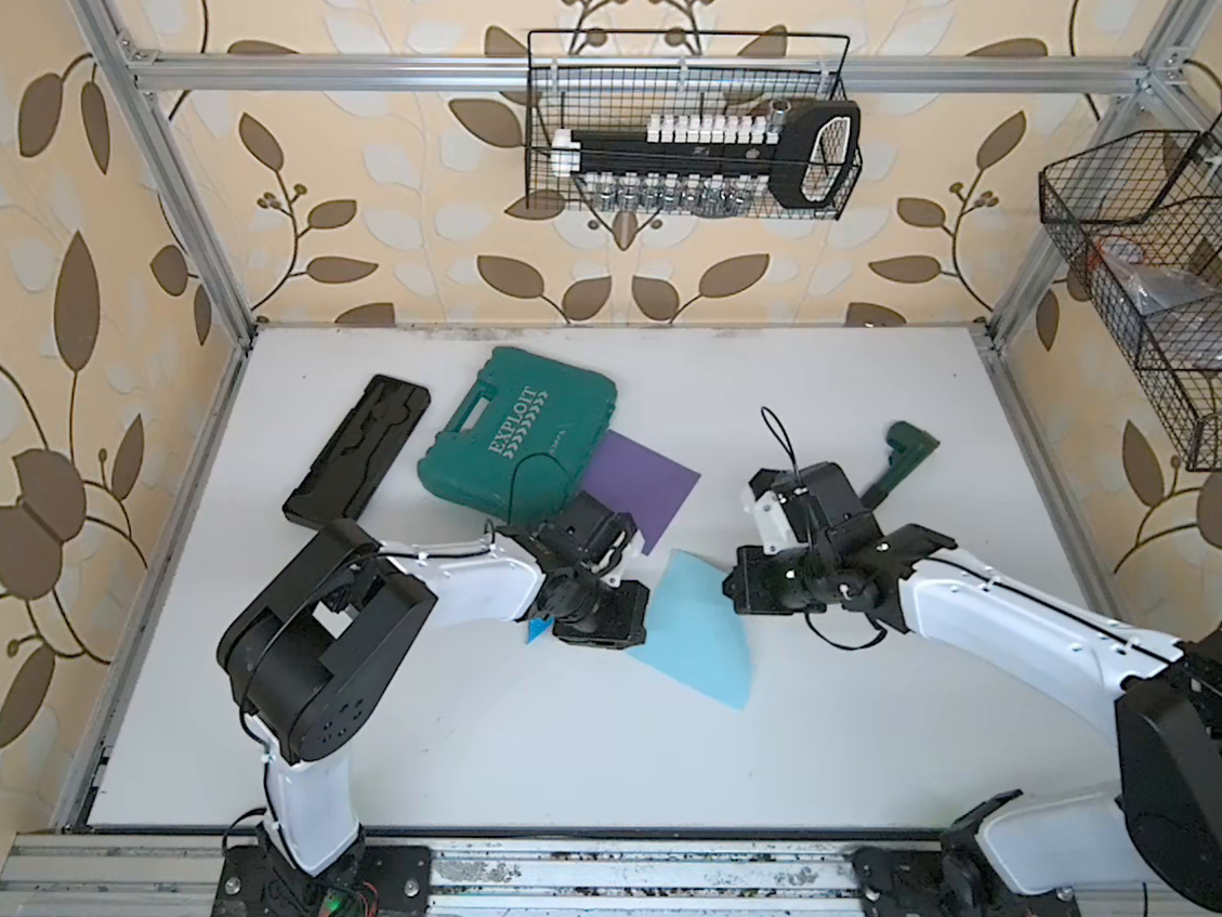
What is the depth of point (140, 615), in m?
0.989
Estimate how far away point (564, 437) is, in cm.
103.9
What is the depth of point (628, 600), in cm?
82.8
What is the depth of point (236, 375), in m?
1.251
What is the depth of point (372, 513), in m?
1.029
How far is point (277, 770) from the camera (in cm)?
54.2
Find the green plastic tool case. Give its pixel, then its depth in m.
(522, 442), 1.029 m
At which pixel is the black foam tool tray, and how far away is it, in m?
(343, 481), 1.037 m
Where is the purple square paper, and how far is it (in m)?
(628, 476), 1.095 m
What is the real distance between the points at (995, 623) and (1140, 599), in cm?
59.7
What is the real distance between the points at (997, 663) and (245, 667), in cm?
50.3
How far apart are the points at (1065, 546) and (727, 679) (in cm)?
48.2
